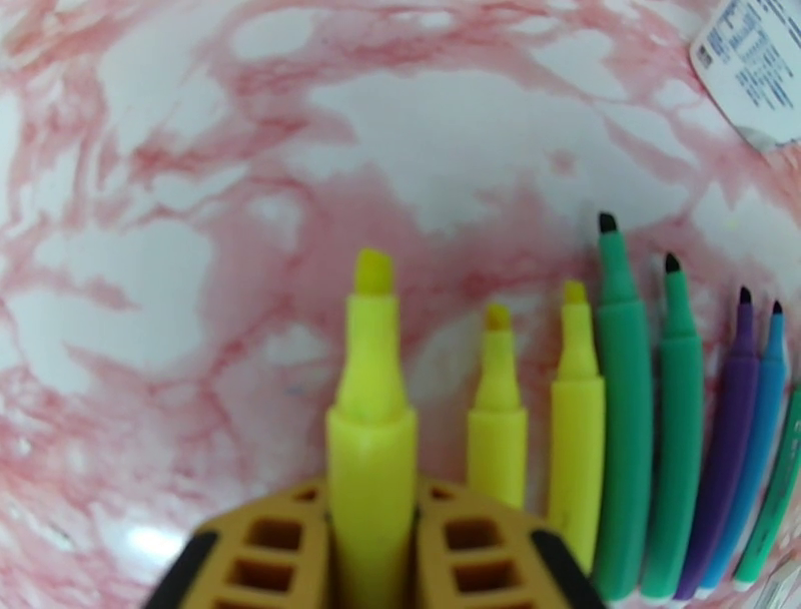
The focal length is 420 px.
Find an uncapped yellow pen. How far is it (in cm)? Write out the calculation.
Location: (369, 400)
Endpoints: (326, 428), (417, 428)
Apparent size = 417 − 326 = 91 px
True size ≈ 1.5 cm
Distance = focal length × true size / apparent size = 420 × 1.5 / 91 = 6.9 cm
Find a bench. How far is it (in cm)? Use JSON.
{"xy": [451, 150], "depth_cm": 11.4}
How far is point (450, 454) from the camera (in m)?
0.10
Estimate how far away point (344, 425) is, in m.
0.06
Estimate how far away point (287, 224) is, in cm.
10.9
